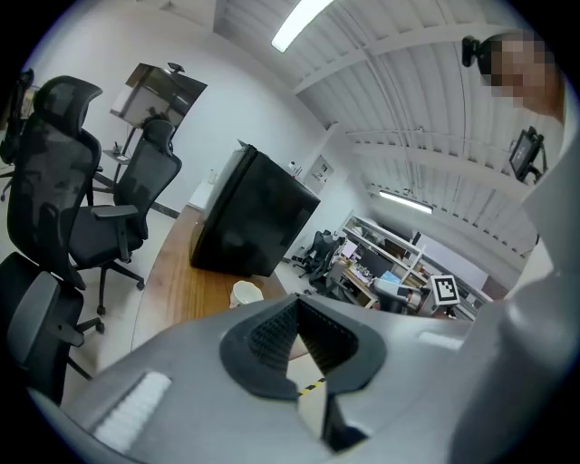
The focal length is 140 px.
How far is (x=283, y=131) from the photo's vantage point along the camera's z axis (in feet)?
6.13

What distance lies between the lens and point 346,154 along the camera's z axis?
8.137 feet

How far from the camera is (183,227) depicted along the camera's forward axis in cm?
59.9

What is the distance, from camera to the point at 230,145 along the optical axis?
1637mm

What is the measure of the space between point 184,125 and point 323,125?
224.7 cm

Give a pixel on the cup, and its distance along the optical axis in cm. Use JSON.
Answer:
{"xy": [244, 293], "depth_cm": 43.6}

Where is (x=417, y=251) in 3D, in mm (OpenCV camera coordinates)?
(2864, 487, 2469)

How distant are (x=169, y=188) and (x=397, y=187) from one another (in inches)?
174.92

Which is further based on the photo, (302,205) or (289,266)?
(289,266)

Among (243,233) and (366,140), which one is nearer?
(243,233)

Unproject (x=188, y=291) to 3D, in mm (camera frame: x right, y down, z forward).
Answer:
(-324, 193, 350)

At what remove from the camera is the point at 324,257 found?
2.56 metres

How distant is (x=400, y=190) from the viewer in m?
2.81

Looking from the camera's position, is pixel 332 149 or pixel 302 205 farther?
pixel 332 149

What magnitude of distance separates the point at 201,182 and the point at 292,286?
6.580ft

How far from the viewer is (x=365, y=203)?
3.62 meters

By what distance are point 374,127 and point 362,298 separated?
3.35 m

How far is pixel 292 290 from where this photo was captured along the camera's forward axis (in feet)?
6.76
